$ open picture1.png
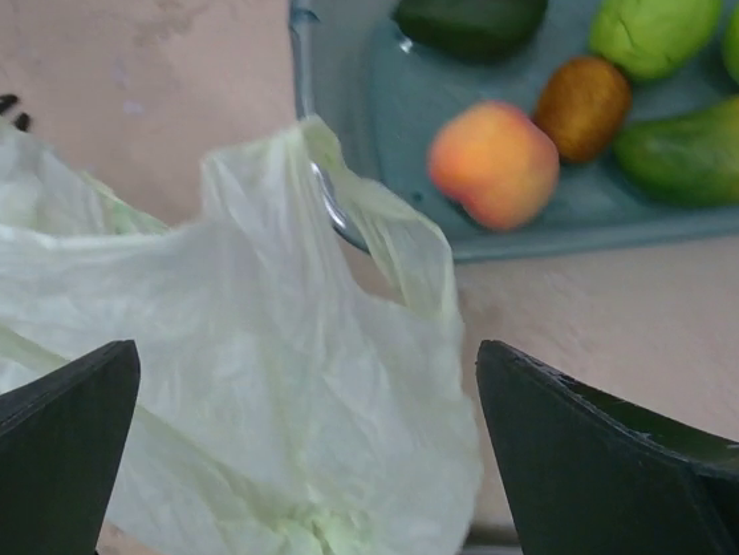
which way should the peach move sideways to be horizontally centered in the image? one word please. Left
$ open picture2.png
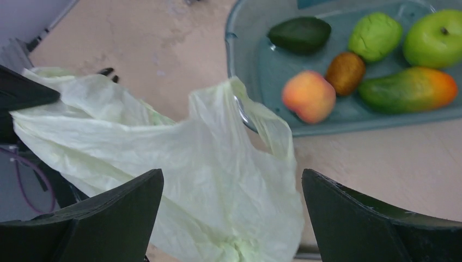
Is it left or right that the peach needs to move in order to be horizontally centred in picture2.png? Left
